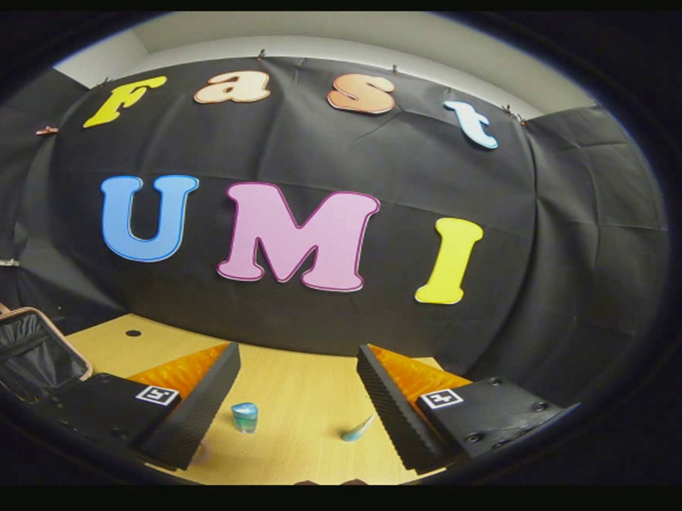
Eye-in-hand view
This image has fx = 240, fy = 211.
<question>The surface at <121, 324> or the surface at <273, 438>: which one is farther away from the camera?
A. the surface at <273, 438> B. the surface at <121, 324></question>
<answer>B. the surface at <121, 324></answer>
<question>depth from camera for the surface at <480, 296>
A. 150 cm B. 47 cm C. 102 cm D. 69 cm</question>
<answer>D. 69 cm</answer>
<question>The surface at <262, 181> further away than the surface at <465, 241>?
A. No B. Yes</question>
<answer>A. No</answer>
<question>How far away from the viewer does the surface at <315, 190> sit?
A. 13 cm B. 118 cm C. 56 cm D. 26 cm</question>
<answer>C. 56 cm</answer>
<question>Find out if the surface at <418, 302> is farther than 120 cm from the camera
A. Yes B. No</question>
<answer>B. No</answer>
